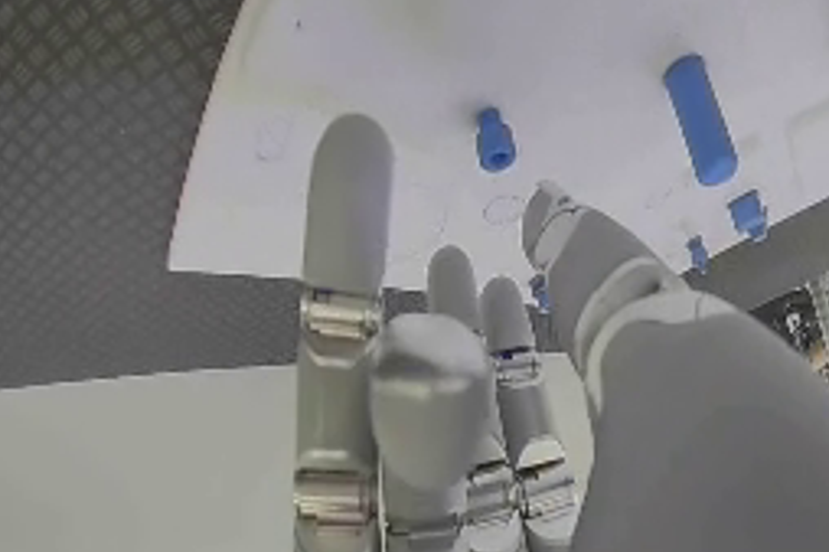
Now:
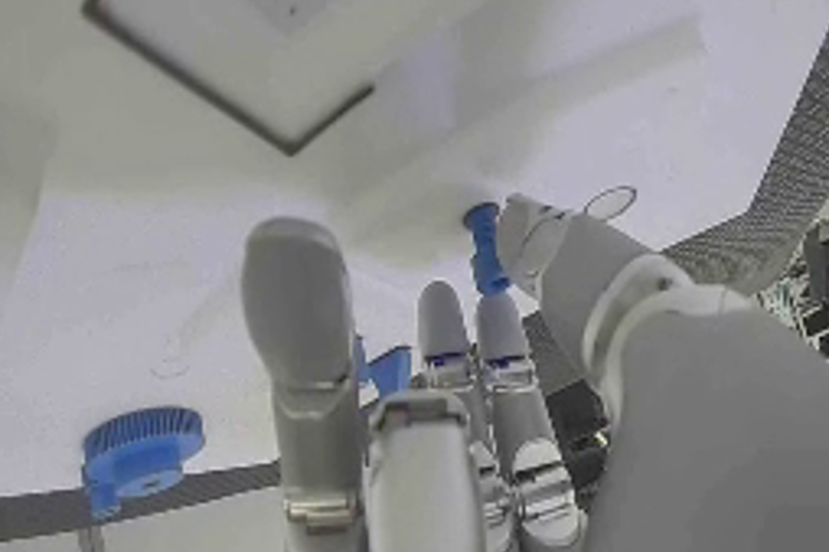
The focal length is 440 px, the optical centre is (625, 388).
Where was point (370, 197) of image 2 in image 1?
[820, 106]
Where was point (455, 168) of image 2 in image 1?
out of view
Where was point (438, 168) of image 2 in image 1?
out of view
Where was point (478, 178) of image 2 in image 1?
out of view
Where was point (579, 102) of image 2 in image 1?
out of view
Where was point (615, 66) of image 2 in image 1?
out of view
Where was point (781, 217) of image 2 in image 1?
out of view
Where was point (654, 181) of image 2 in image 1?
out of view
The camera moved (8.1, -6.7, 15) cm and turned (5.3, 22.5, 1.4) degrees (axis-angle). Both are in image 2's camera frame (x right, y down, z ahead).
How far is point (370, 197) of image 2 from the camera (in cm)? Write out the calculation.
Same point in image 1: (820, 106)
Lens distortion: too large to triangulate
Depth ~ 9.9 cm
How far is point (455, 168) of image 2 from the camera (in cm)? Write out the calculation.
Same point in image 1: out of view, so can't triangulate
Depth ~ 10.6 cm
